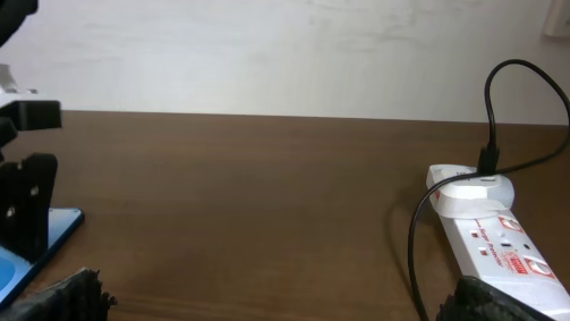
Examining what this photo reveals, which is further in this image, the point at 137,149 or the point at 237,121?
the point at 237,121

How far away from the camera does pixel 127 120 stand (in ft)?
2.025

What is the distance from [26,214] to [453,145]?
51.7 cm

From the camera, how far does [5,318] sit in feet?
0.214

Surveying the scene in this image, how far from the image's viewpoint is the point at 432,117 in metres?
0.615

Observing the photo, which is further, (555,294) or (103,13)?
(103,13)

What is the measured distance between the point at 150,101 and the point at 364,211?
1.413 ft

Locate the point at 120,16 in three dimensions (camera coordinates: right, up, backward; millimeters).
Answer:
(-259, 227, -570)

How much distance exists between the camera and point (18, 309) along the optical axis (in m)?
0.068

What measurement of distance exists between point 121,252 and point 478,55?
1.823 feet

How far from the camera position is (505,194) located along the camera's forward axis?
34.1cm

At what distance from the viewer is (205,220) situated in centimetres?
38.8

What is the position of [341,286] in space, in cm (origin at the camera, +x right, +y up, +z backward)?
(4.8, -10.6, -31.3)

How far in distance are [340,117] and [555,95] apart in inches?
13.30

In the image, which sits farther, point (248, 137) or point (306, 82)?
point (306, 82)

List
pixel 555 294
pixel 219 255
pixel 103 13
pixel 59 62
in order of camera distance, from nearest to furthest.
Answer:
pixel 555 294 → pixel 219 255 → pixel 103 13 → pixel 59 62

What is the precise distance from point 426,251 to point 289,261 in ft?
0.427

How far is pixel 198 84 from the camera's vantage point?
0.617 meters

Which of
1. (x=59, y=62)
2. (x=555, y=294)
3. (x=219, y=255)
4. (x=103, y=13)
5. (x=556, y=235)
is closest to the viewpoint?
(x=555, y=294)

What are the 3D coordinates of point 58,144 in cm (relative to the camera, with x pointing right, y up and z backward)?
(-33.9, 2.4, -54.1)

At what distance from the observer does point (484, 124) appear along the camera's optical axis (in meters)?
0.604

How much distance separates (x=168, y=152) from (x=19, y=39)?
0.346 m

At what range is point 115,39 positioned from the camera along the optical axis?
58.9 cm
